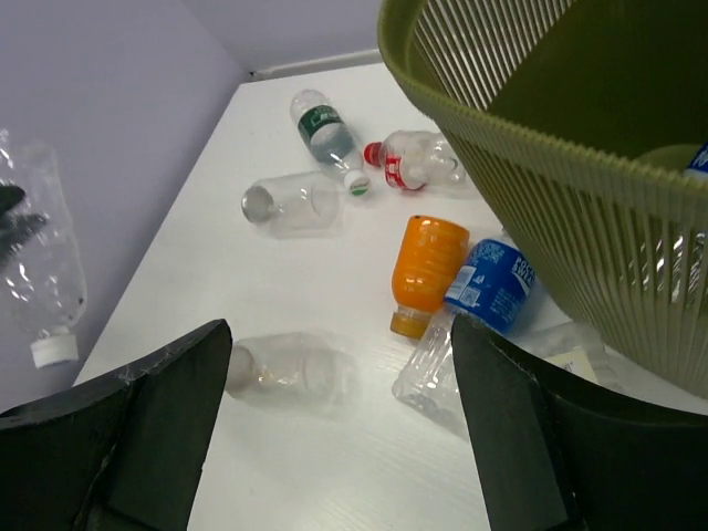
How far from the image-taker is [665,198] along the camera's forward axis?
0.373 ft

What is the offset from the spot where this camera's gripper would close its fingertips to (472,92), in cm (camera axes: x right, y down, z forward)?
(7.3, -12.1, 10.2)

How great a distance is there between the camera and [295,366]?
514mm

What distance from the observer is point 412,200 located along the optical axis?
0.534 metres

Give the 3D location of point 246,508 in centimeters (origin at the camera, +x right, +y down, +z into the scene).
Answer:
(-11.9, 25.8, 46.7)

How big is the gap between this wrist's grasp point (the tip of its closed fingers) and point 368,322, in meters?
0.344

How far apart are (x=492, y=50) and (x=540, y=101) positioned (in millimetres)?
68

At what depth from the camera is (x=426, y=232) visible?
0.416 m

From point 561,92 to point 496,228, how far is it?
0.569 feet

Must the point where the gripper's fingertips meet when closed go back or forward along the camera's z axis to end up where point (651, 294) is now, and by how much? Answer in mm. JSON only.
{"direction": "forward", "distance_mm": 45}

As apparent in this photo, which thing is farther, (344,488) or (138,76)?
(138,76)

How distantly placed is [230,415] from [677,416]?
53.7 cm

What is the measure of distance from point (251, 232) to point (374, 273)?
24.6 cm

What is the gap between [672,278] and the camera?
6.62 inches

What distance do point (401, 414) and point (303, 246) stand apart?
27.0 centimetres

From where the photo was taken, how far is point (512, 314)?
0.375 meters

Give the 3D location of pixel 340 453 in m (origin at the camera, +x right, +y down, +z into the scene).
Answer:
(-0.016, 0.186, 0.439)

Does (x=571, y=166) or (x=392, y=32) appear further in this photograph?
(x=392, y=32)

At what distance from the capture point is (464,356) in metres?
0.131

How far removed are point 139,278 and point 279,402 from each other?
43.0cm

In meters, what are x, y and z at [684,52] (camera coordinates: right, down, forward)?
(0.236, -0.156, 0.312)

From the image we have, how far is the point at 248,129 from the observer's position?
2.672ft

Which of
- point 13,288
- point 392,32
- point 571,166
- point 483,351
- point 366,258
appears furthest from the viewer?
point 366,258

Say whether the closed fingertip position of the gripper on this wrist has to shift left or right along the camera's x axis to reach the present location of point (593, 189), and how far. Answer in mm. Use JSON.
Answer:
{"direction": "right", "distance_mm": 78}

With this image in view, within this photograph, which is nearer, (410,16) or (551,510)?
(551,510)

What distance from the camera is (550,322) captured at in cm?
39.0

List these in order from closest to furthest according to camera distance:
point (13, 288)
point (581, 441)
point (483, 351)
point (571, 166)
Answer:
point (581, 441) < point (483, 351) < point (571, 166) < point (13, 288)
